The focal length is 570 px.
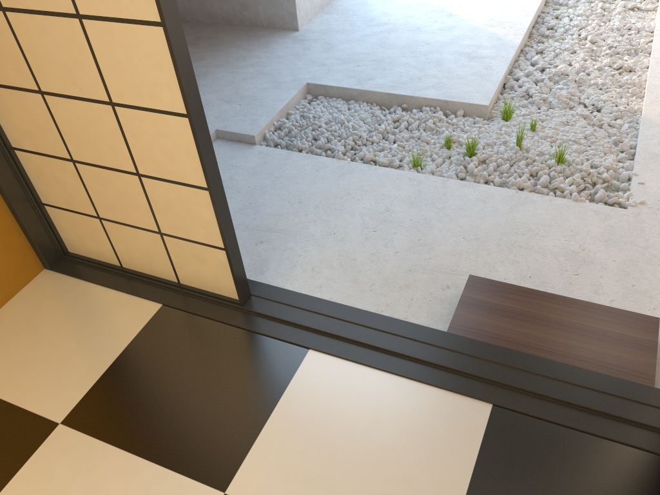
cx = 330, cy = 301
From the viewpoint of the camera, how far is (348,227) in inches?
109

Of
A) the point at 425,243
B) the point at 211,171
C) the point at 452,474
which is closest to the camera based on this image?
the point at 452,474

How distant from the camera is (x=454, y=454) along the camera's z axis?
174 centimetres

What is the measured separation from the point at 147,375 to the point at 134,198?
644mm

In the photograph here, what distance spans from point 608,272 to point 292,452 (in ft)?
5.09

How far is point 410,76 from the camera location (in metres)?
3.70

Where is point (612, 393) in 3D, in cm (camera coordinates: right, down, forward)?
(90, 29, 182)

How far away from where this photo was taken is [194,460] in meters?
1.80

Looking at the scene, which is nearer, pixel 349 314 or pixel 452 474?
pixel 452 474

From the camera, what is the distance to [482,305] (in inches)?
86.4

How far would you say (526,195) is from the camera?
282cm

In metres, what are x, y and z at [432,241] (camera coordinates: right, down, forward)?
(0.48, -0.28, 2.63)

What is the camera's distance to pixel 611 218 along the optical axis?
264cm

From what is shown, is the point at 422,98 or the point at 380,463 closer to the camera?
the point at 380,463

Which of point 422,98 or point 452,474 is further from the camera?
point 422,98

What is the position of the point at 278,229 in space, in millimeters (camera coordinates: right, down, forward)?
(-255, -354, 2792)

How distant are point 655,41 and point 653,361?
2.99 meters

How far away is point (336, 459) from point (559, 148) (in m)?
2.27

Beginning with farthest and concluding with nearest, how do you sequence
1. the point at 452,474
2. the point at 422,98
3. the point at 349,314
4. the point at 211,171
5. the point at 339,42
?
the point at 339,42
the point at 422,98
the point at 349,314
the point at 211,171
the point at 452,474

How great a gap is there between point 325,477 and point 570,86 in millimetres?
3050

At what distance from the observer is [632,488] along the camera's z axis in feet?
5.32

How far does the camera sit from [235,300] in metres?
2.24

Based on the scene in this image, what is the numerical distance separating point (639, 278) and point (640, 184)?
0.70 metres
